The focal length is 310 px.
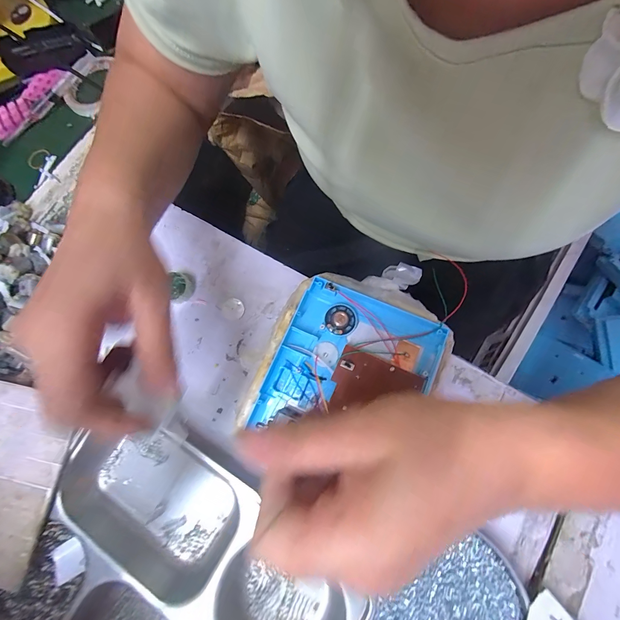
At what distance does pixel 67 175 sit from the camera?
0.39 m

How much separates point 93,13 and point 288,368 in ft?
2.19

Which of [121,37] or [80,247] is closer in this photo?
[80,247]

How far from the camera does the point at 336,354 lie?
284 mm

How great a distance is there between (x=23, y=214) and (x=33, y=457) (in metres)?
0.28

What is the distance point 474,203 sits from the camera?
212 millimetres

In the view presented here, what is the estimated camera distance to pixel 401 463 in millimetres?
117

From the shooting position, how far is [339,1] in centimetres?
16.8

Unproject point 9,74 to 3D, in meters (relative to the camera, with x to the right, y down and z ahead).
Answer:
(-0.440, -0.345, 0.448)

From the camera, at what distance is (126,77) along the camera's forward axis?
0.873 feet

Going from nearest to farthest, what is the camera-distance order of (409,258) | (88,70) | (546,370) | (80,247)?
(80,247), (409,258), (88,70), (546,370)

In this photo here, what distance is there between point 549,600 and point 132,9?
542 millimetres

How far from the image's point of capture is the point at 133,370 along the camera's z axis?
0.548 feet

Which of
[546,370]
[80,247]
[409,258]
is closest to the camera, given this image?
[80,247]

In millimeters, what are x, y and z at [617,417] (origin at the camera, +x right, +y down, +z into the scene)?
(143, 50, 143)

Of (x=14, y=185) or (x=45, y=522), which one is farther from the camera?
(x=14, y=185)

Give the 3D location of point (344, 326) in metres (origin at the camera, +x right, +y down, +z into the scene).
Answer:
(0.032, 0.016, 0.284)

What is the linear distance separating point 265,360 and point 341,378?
0.233 ft

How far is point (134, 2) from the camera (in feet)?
0.74

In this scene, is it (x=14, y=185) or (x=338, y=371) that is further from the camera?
(x=14, y=185)

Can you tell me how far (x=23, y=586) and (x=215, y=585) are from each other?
0.522 feet

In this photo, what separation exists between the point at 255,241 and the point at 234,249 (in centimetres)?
69.2

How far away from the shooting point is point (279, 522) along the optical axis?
4.68 inches
